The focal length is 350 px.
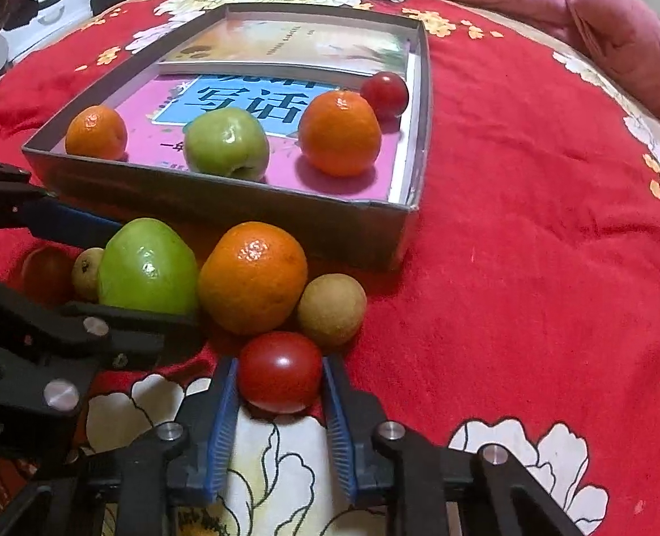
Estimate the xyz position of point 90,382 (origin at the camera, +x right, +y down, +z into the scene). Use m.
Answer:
(-0.052, 0.026, 0.061)

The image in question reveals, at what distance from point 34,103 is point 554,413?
1.529 ft

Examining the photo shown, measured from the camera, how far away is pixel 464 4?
0.503 m

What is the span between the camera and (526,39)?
1.108ft

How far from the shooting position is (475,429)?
0.100 meters

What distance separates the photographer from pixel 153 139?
186 millimetres

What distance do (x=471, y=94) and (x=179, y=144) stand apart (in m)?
0.216

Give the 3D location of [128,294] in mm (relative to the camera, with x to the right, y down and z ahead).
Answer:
(-70, 9, 106)

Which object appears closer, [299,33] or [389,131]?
[389,131]

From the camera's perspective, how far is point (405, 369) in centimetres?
11.7

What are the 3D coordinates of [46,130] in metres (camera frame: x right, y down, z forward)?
(-0.177, -0.091, 0.154)

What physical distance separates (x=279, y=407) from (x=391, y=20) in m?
0.369

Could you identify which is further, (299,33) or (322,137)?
(299,33)

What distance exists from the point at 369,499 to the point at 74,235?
15.4 cm

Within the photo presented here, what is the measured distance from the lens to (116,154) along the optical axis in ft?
0.522

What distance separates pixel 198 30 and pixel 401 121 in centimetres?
24.6

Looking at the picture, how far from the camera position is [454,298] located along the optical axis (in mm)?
134

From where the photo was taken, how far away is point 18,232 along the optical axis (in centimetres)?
14.3

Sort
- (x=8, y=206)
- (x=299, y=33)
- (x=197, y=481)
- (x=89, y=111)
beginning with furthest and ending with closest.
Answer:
1. (x=299, y=33)
2. (x=89, y=111)
3. (x=8, y=206)
4. (x=197, y=481)

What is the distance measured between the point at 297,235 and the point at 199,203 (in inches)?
1.74

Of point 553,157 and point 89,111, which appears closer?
point 89,111

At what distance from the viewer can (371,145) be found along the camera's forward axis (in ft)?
0.506

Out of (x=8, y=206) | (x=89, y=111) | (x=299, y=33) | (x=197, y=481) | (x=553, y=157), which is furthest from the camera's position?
(x=299, y=33)
